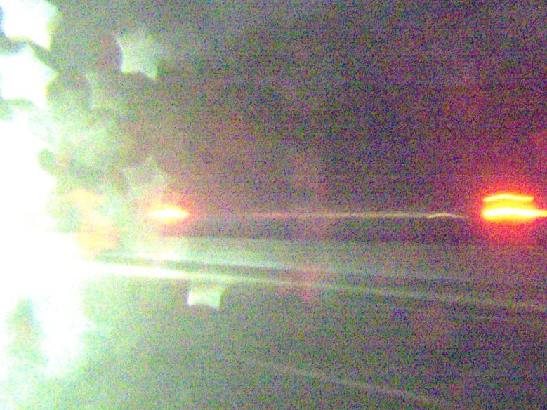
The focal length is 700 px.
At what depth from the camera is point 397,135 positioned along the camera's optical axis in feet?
181

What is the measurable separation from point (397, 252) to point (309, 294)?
1981 millimetres

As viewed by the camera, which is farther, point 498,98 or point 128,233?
point 498,98

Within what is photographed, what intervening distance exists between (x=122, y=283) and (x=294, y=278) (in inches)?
162

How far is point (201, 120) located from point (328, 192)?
93.9 ft

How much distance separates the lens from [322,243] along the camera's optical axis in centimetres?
1397

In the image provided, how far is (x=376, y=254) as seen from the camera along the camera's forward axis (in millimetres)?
12760

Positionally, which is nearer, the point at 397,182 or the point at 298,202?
the point at 397,182

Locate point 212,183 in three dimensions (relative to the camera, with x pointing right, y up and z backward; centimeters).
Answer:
(-580, 200, -6915)

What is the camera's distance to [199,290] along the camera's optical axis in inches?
544

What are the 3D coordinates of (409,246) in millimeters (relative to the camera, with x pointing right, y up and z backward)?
(2419, -721, -12275)

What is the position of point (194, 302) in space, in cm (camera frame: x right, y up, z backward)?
(-130, -160, -1200)

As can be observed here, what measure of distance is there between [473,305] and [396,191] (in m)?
36.8

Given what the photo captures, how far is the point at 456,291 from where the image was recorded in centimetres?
1126

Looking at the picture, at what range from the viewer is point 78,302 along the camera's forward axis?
12.5 metres

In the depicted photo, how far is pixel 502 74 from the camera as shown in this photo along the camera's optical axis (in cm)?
4893

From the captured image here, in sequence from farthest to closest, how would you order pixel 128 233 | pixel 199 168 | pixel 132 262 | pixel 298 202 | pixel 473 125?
pixel 199 168 > pixel 298 202 > pixel 473 125 > pixel 128 233 > pixel 132 262

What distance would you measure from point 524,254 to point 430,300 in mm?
1817

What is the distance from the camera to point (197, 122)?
80.1m

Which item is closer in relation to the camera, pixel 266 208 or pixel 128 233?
pixel 128 233

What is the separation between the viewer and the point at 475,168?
144 feet

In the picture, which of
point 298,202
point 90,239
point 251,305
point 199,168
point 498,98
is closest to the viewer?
point 251,305

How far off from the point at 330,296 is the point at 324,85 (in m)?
65.0
